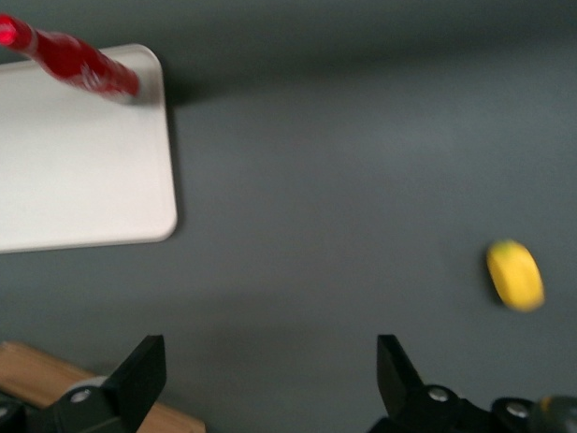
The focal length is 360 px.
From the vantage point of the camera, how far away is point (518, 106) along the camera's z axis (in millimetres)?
445

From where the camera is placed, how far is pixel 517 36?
0.440m

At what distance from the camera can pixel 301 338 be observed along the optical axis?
1.628 ft

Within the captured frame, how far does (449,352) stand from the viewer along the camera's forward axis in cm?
47.4

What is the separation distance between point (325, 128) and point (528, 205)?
0.275 metres

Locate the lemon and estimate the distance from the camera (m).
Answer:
(514, 274), 0.416 m

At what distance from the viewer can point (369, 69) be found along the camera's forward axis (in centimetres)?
46.3

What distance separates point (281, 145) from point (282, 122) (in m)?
0.030

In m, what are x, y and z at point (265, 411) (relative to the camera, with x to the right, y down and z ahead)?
(-0.033, 0.277, 0.509)

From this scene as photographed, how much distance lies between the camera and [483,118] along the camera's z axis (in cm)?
45.1

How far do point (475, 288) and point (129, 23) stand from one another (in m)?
0.590

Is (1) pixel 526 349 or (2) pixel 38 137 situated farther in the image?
(2) pixel 38 137

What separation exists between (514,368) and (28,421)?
0.541m

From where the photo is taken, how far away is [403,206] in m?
0.469

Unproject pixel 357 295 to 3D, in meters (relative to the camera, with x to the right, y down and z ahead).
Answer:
(0.093, 0.107, 0.484)

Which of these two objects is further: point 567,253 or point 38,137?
point 38,137

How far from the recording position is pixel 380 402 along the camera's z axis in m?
0.489

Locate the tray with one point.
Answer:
(71,171)

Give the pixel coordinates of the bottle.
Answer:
(75,61)
